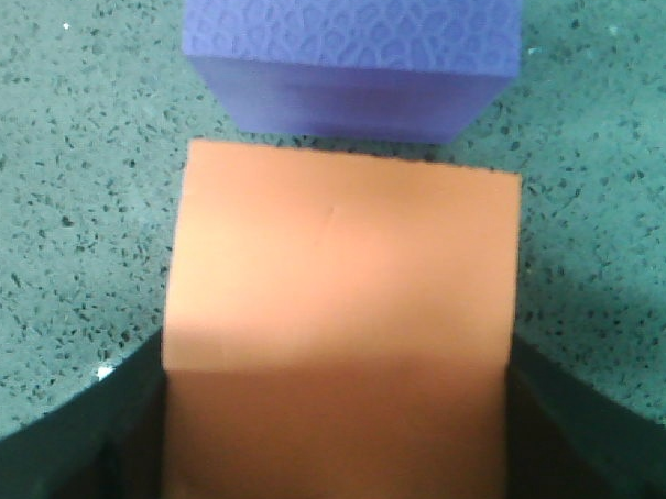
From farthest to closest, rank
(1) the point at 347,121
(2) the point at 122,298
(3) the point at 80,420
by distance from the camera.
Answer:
(2) the point at 122,298, (1) the point at 347,121, (3) the point at 80,420

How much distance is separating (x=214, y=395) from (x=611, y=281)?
0.116 meters

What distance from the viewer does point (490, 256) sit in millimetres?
93

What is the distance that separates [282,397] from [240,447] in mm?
10

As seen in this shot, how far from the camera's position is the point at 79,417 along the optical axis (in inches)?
2.98

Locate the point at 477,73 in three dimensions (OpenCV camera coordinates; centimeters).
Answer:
(2.5, -3.1, 9.4)

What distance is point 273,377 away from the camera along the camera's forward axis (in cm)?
9.1

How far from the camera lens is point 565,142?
153mm

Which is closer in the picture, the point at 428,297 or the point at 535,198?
the point at 428,297

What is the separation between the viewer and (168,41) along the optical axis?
15.5 cm

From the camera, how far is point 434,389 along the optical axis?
9.2 cm

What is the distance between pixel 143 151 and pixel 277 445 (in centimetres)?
10.0

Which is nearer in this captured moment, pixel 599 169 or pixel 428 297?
pixel 428 297

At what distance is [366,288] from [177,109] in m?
0.094

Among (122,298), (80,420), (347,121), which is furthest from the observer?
(122,298)

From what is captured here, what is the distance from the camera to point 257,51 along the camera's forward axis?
95 mm

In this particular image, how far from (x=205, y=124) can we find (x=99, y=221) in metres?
0.041

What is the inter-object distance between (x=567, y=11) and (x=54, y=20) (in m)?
0.149

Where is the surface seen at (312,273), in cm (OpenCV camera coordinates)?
(-0.4, 0.4, 9.1)

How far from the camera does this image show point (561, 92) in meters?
0.153

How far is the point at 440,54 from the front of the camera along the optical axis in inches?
3.72

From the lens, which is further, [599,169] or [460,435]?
[599,169]

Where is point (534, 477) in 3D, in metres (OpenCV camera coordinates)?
(0.030, 0.034, 0.083)
